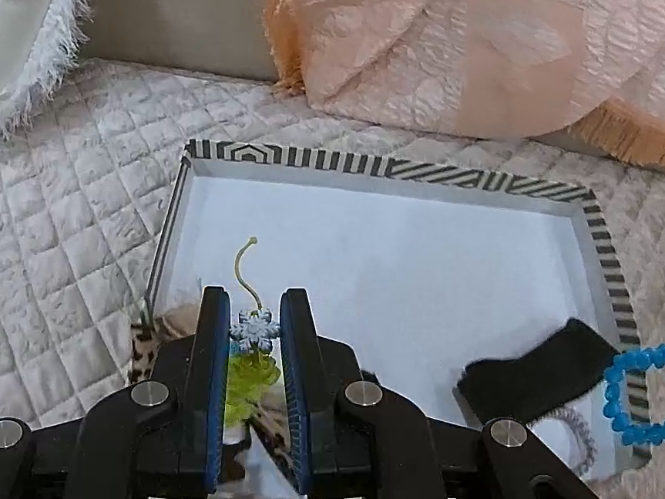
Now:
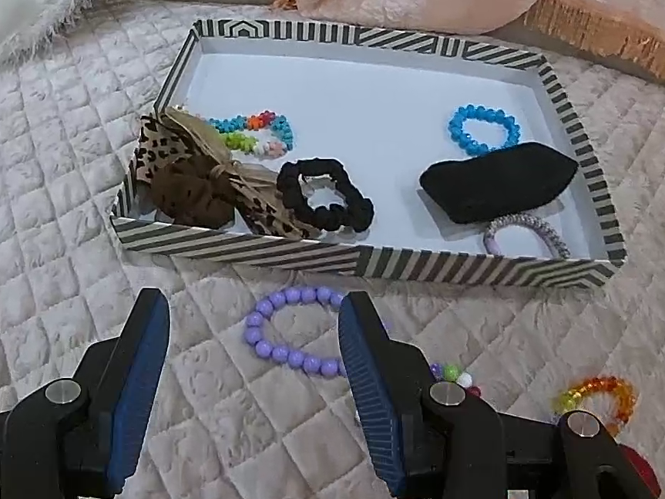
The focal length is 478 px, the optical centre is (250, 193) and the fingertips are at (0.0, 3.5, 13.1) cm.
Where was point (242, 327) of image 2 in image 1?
out of view
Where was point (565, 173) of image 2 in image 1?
[606, 360]
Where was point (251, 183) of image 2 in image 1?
[272, 415]
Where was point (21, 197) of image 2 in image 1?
out of view
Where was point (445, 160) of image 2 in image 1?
[485, 354]
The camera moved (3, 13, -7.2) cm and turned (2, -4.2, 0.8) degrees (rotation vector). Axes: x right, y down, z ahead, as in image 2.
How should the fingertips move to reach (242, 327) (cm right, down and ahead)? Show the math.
In image 1: out of view, so can't triangulate
Depth: about 26.2 cm
Right of the camera: about -0.5 cm
Down from the camera: about 7.6 cm
Offset = (right, down, depth) - fingertips = (-0.5, 7.6, 26.2) - (0.0, 3.5, 13.1) = (-0.5, 4.1, 13.1) cm
If I closed now, would that point be between the fingertips? no
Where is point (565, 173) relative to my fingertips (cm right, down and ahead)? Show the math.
In image 1: (606, 360)
Lens distortion: too large to triangulate
Depth: about 27.9 cm
Right of the camera: about 21.9 cm
Down from the camera: about -1.4 cm
Offset = (right, down, depth) - fingertips = (21.9, -1.4, 27.9) - (0.0, 3.5, 13.1) = (21.9, -4.9, 14.8) cm
If I closed now, would that point be between the fingertips? no
